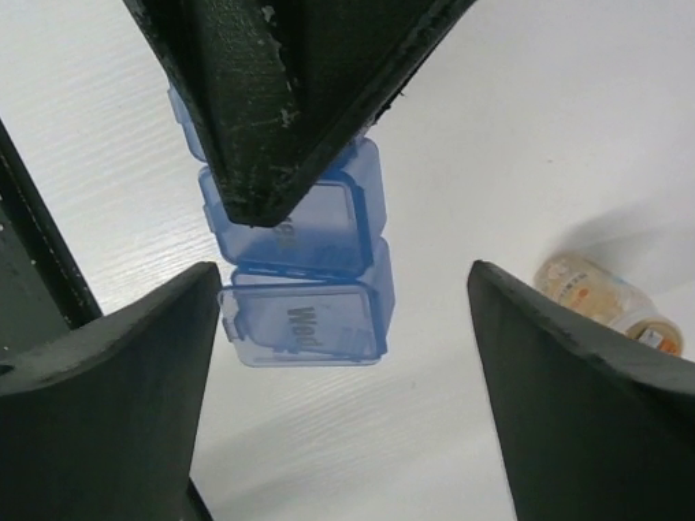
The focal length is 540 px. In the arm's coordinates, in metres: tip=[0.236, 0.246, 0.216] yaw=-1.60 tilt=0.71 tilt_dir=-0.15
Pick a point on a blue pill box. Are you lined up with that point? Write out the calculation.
Blue pill box: pixel (329, 235)
Going straight down, the gripper lands at: (344, 271)
Gap right in the image ≈ -0.005 m
Gap up in the image ≈ 0.016 m
Image right, in the arm's axes = (cos(yaw), sin(yaw)) = (cos(-1.60), sin(-1.60)) = (-0.029, -1.000)
Image up, in the arm's axes = (-sin(yaw), cos(yaw)) = (1.000, -0.029)
Move = gap right × image right + gap up × image up = -0.005 × (-0.029, -1.000) + 0.016 × (1.000, -0.029) = (0.016, 0.005) m
New position = tip + move = (0.236, 0.246) + (0.016, 0.005) = (0.252, 0.251) m
Distance to move = √(0.016² + 0.005²) = 0.017 m
Lined up (within 0.02 m)? 0.017 < 0.02, so yes
